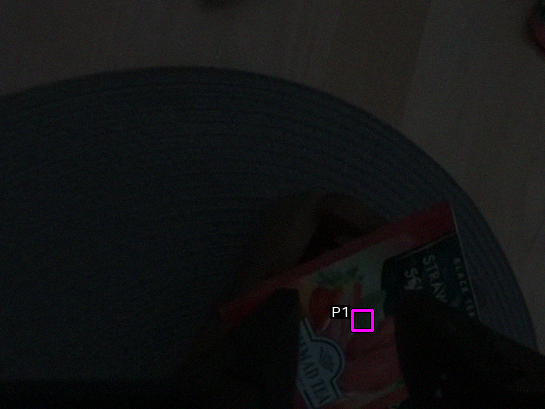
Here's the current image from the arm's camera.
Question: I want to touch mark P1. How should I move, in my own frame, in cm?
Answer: right by 0.6 cm, down by 1.5 cm, forward by 1.2 cm

